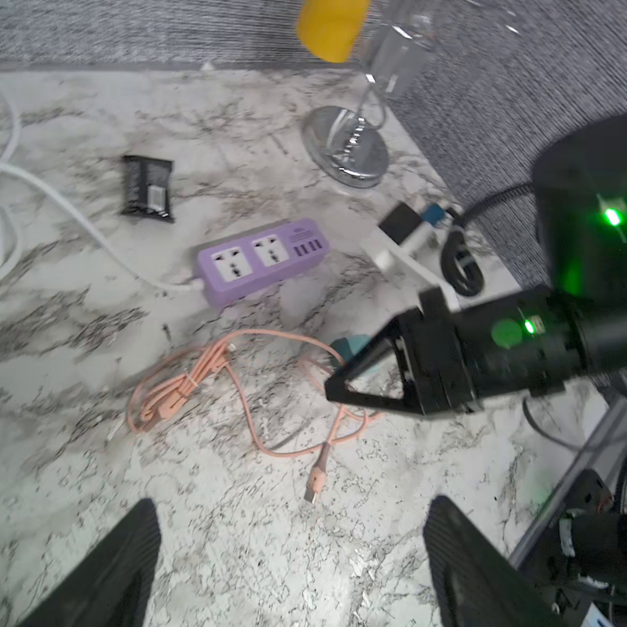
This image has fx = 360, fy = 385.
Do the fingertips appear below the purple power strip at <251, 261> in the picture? yes
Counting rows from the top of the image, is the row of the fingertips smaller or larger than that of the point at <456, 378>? larger
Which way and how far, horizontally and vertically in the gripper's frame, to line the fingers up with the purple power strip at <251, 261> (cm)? left by 3.7, then down by 4.2
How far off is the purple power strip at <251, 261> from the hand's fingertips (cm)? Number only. 30.2
